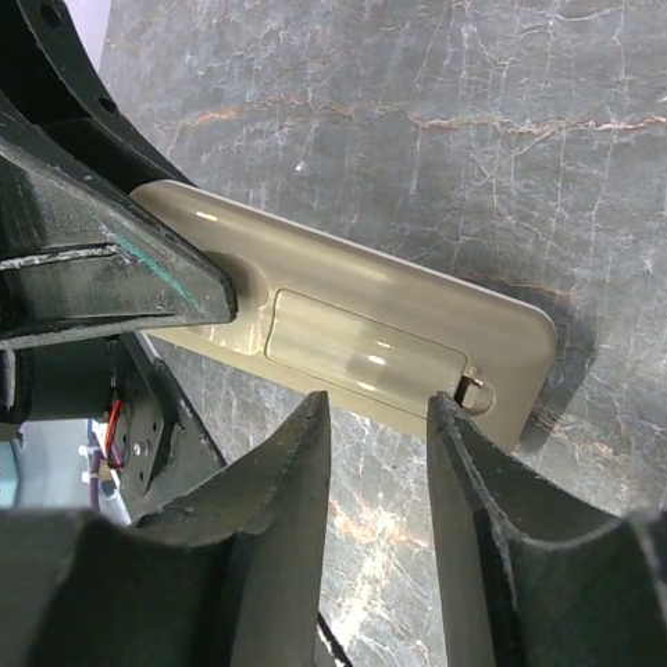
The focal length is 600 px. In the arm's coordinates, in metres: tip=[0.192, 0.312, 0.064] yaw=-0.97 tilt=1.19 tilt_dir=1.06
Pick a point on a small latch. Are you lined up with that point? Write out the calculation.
Small latch: at (474, 389)
Spot straight below the gripper: (513, 400)
Gap right in the picture ≈ 0.007 m, after correcting for the viewing angle (in raw pixels, the point is left of the landing spot)
Gap up in the picture ≈ 0.004 m
Picture right, in the arm's axes = (cos(yaw), sin(yaw)) = (cos(-0.97), sin(-0.97)) = (0.565, -0.825)
Picture up, in the arm's axes = (-sin(yaw), cos(yaw)) = (0.825, 0.565)
Move = gap right × picture right + gap up × picture up = 0.007 × (0.565, -0.825) + 0.004 × (0.825, 0.565) = (0.007, -0.004) m
Goal = tip + move = (0.192, 0.312) + (0.007, -0.004) = (0.199, 0.308) m
Length of the move = √(0.007² + (-0.004)²) = 0.008 m
Lined up (within 0.02 m)? 0.008 < 0.02, so yes
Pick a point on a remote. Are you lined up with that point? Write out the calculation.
Remote: at (353, 327)
Spot straight below the gripper: (513, 400)
Gap right in the picture ≈ -0.015 m
Gap up in the picture ≈ 0.021 m
Picture right, in the arm's axes = (cos(yaw), sin(yaw)) = (cos(-0.97), sin(-0.97)) = (0.565, -0.825)
Picture up, in the arm's axes = (-sin(yaw), cos(yaw)) = (0.825, 0.565)
Move = gap right × picture right + gap up × picture up = -0.015 × (0.565, -0.825) + 0.021 × (0.825, 0.565) = (0.009, 0.024) m
Goal = tip + move = (0.192, 0.312) + (0.009, 0.024) = (0.201, 0.336) m
Length of the move = √(0.009² + 0.024²) = 0.026 m
Lined up (within 0.02 m)? 0.026 ≥ 0.02, so no
